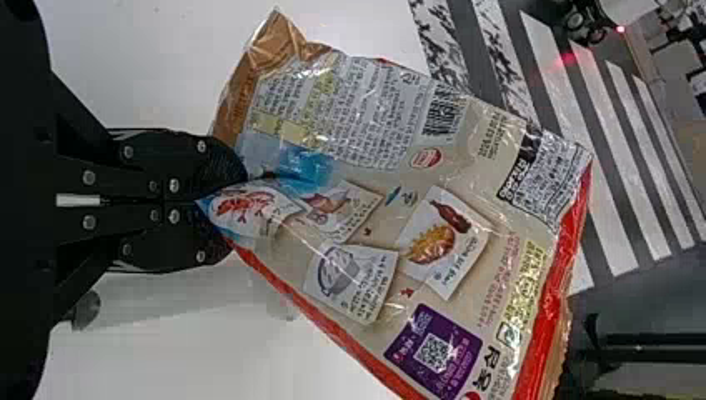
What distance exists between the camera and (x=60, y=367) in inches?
9.03

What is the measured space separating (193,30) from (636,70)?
6330 mm

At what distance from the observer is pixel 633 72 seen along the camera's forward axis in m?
4.80

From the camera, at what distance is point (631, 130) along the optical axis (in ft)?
12.90

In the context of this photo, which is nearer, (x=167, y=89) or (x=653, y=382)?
(x=167, y=89)

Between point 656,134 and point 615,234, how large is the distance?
2.76 metres

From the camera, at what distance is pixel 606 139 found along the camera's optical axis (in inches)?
131.70

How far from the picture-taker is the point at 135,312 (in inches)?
10.32

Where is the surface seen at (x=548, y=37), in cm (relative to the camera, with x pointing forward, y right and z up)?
(326.2, 172.7, 146.4)

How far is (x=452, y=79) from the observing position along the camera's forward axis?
2.07 m

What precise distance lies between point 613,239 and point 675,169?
111.40 inches

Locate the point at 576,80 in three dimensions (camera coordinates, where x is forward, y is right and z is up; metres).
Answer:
(3.369, 2.049, 1.105)

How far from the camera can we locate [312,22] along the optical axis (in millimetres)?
462

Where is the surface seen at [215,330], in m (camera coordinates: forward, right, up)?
(0.289, -0.115, -0.106)

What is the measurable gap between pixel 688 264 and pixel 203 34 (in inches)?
191.91

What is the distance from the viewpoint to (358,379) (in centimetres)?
34.7

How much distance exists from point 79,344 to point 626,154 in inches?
173.80

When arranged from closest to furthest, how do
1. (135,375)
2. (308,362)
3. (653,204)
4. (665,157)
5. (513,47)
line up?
(135,375) < (308,362) < (513,47) < (653,204) < (665,157)

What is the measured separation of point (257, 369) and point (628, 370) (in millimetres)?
2398

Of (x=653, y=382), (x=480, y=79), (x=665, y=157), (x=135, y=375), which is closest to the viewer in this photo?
(x=135, y=375)

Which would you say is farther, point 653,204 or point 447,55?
point 653,204

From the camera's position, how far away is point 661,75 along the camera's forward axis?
514.5cm

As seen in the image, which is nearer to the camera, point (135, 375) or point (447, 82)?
point (135, 375)
